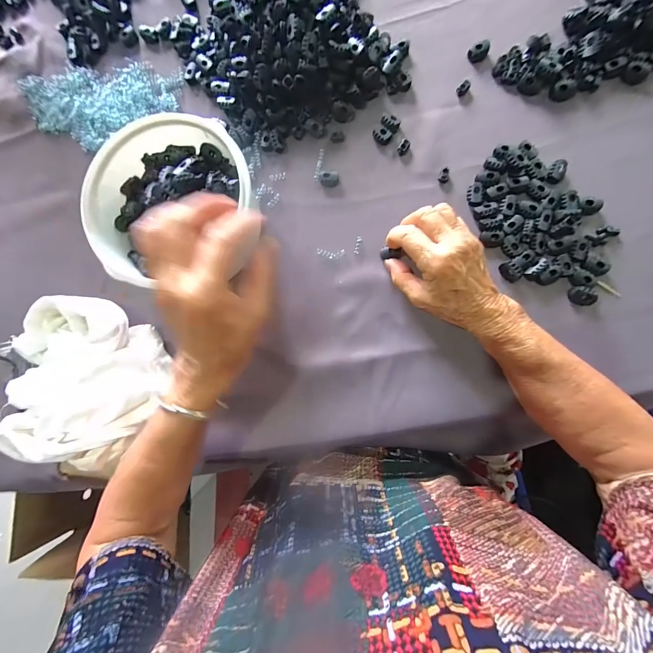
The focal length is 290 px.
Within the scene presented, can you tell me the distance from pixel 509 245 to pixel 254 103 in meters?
0.315

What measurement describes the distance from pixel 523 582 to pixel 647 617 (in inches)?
2.31

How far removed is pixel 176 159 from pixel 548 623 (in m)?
0.447

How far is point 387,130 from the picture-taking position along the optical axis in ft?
1.047

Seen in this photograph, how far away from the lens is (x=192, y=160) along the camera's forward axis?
0.929ft

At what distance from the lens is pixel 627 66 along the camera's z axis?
0.293 metres

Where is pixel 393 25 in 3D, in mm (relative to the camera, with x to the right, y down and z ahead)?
(76, -343, 333)

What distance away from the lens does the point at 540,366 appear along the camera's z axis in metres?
0.249

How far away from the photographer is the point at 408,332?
310 millimetres

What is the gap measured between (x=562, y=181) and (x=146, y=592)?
517mm

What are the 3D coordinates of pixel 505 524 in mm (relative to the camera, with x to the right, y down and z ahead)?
(153, 169, 250)

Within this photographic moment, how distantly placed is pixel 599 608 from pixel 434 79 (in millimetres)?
472

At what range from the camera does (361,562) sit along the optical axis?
0.217 meters

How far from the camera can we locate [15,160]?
382 millimetres

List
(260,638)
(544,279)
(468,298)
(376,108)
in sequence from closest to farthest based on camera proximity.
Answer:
(260,638), (468,298), (544,279), (376,108)

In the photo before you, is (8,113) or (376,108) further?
(8,113)

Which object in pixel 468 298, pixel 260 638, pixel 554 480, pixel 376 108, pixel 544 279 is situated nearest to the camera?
pixel 260 638

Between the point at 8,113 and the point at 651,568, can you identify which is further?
the point at 8,113

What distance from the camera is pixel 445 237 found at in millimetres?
259

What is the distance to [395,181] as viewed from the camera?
0.327 metres

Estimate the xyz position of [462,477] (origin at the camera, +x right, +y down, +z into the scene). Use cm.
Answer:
(17.2, 19.2, 37.0)

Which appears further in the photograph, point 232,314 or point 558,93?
point 558,93

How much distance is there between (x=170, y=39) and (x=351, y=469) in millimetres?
559
